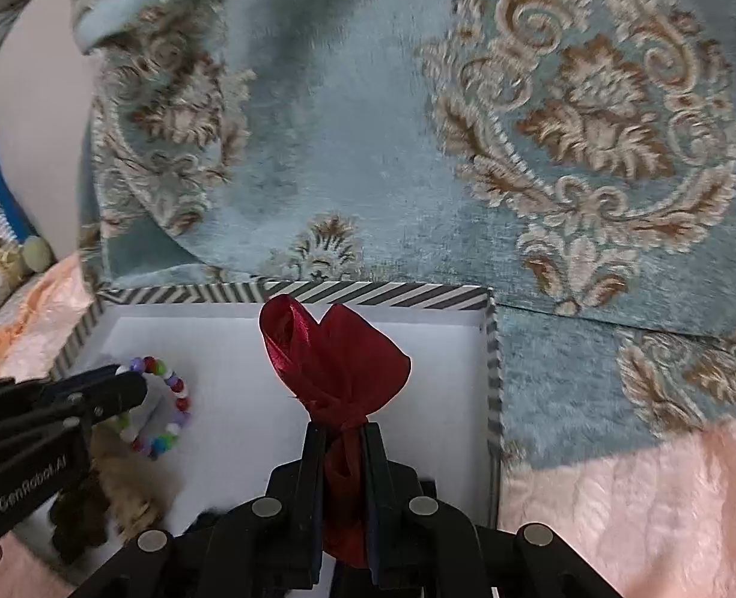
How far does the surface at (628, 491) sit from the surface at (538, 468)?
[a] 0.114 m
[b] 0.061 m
[b]

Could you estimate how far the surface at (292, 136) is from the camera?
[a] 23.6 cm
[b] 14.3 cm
[a]

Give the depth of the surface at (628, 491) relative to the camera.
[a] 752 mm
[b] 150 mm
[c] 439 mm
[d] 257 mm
[b]

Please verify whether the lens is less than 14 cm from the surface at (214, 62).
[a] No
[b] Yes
[a]

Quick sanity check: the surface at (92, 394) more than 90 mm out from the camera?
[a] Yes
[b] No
[a]

